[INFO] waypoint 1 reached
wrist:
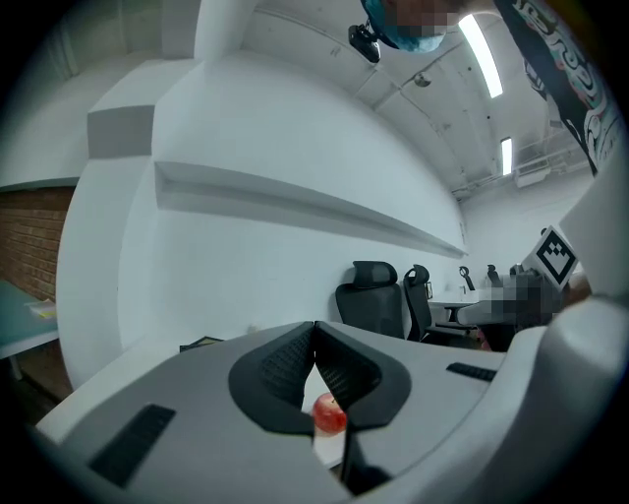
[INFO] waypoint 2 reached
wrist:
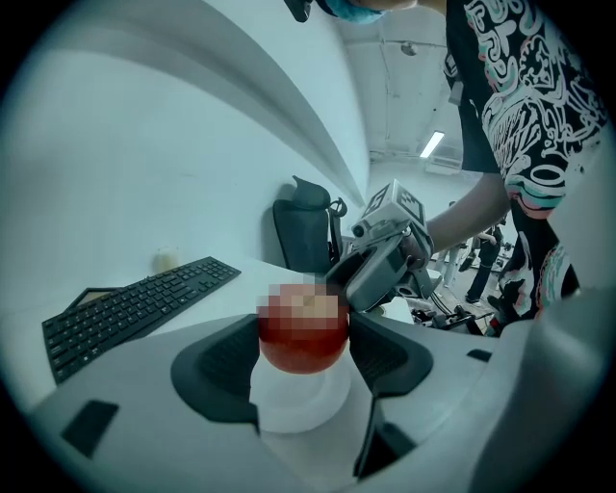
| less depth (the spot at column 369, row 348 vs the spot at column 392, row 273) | The spot at column 369, row 348 |
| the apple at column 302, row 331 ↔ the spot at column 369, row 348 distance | 3.9 centimeters |
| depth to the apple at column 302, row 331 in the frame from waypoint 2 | 7.9 centimeters |
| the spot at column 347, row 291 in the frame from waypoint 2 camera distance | 11.4 centimeters |
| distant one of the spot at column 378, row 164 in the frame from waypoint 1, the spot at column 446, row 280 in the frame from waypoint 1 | The spot at column 446, row 280 in the frame from waypoint 1 |
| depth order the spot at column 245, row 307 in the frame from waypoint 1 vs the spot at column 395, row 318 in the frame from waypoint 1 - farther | The spot at column 395, row 318 in the frame from waypoint 1 |
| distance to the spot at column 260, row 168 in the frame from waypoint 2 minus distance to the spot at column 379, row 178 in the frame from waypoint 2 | -311.9 centimeters |
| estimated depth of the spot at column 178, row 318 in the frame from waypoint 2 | 18.9 centimeters |
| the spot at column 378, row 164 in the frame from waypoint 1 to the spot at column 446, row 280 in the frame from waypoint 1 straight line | 217.9 centimeters |
